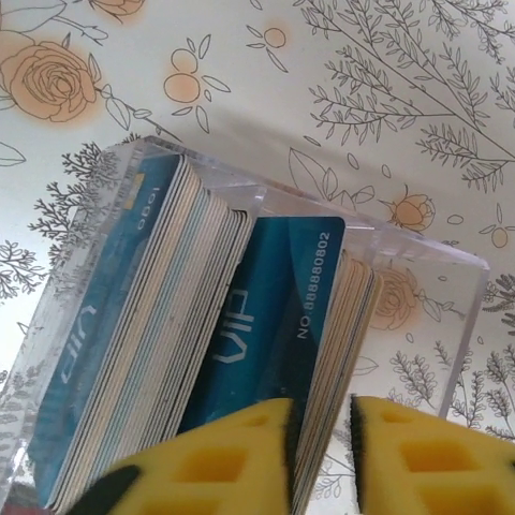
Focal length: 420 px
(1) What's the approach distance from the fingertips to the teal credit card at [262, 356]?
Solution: Close to 0.9 centimeters.
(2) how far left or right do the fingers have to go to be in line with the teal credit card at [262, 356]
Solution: Roughly 1.4 centimeters left.
